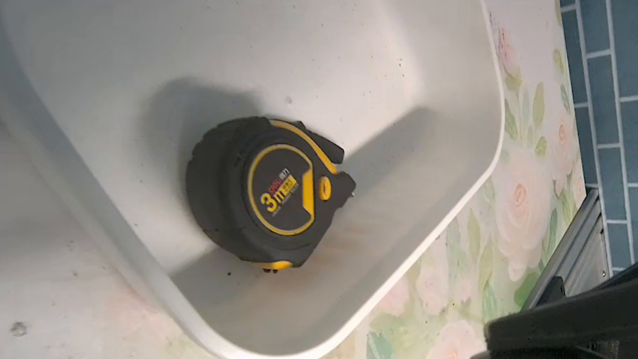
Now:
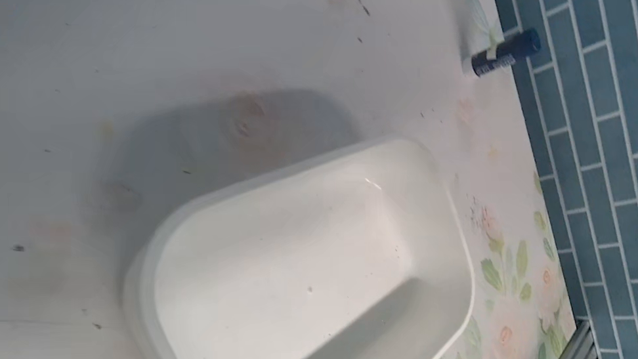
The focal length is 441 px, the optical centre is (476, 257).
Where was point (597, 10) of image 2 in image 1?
out of view
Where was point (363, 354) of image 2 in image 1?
[366, 197]
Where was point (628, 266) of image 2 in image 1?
out of view
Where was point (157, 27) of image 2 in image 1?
out of view
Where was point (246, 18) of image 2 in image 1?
out of view
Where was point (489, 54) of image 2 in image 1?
out of view
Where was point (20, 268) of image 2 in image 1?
out of view
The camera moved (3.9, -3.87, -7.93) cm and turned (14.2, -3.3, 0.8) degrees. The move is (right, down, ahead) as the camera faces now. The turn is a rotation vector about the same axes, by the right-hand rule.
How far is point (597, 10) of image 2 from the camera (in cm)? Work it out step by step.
Same point in image 1: out of view, so can't triangulate
Estimated depth ≈ 60.3 cm
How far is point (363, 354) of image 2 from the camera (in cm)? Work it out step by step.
Same point in image 1: (366, 197)
Lens distortion: small, but non-square pixels can throw off triangulation
Estimated depth ≈ 36.3 cm
